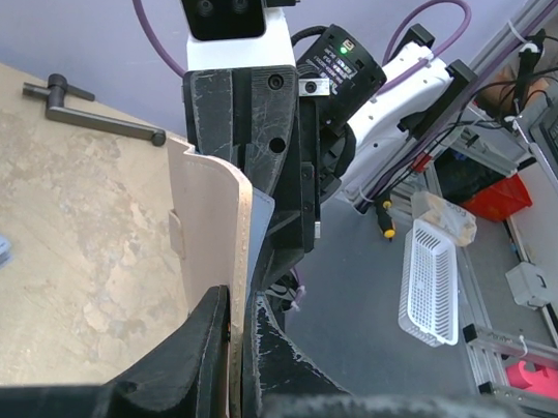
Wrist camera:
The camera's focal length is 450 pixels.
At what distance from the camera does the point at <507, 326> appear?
2330 millimetres

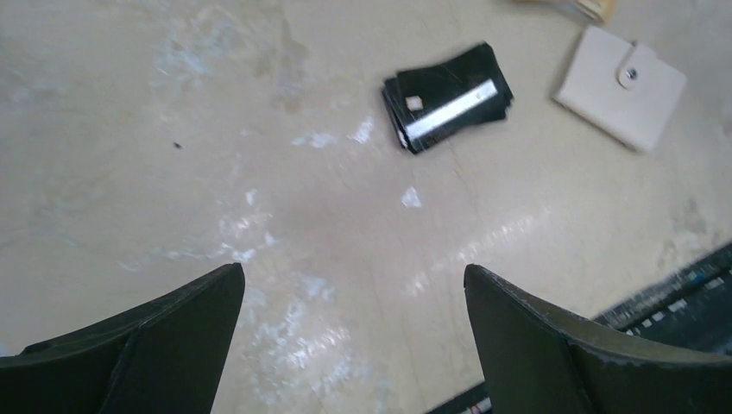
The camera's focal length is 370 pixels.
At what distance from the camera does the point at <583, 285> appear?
348 millimetres

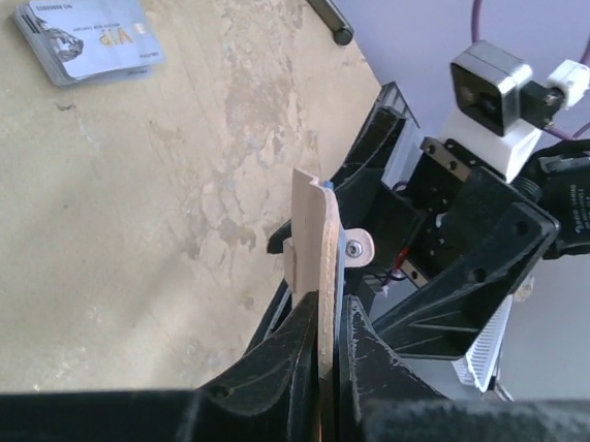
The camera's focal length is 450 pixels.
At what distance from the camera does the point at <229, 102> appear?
482 millimetres

